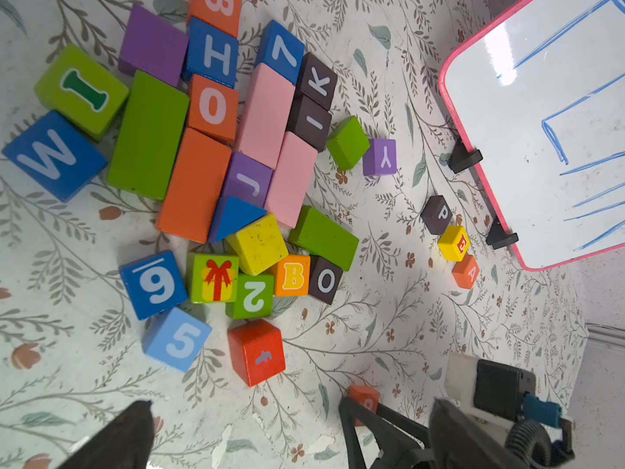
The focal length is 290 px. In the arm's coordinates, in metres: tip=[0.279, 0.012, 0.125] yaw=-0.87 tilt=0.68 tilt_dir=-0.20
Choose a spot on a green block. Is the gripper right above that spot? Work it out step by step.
Green block: pixel (77, 88)
Where the gripper would land: (207, 325)
Gap right in the image ≈ -0.061 m
Gap up in the image ≈ 0.120 m
Image right, in the arm's axes = (cos(yaw), sin(yaw)) = (cos(-0.87), sin(-0.87)) = (0.645, -0.764)
Image up, in the arm's axes = (-sin(yaw), cos(yaw)) = (0.764, 0.645)
Move = gap right × image right + gap up × image up = -0.061 × (0.645, -0.764) + 0.120 × (0.764, 0.645) = (0.052, 0.124) m
Goal = tip + move = (0.279, 0.012) + (0.052, 0.124) = (0.331, 0.136) m
Distance to move = √(0.052² + 0.124²) = 0.134 m
Lined up (within 0.02 m)? 0.134 ≥ 0.02, so no
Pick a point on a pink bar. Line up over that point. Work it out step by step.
Pink bar: pixel (264, 116)
Where the gripper would land: (207, 325)
Gap right in the image ≈ 0.042 m
Gap up in the image ≈ 0.129 m
Image right, in the arm's axes = (cos(yaw), sin(yaw)) = (cos(-0.87), sin(-0.87)) = (0.645, -0.764)
Image up, in the arm's axes = (-sin(yaw), cos(yaw)) = (0.764, 0.645)
Move = gap right × image right + gap up × image up = 0.042 × (0.645, -0.764) + 0.129 × (0.764, 0.645) = (0.126, 0.051) m
Goal = tip + move = (0.279, 0.012) + (0.126, 0.051) = (0.405, 0.063) m
Distance to move = √(0.126² + 0.051²) = 0.136 m
Lined up to begin with (within 0.02 m)? 0.136 ≥ 0.02, so no
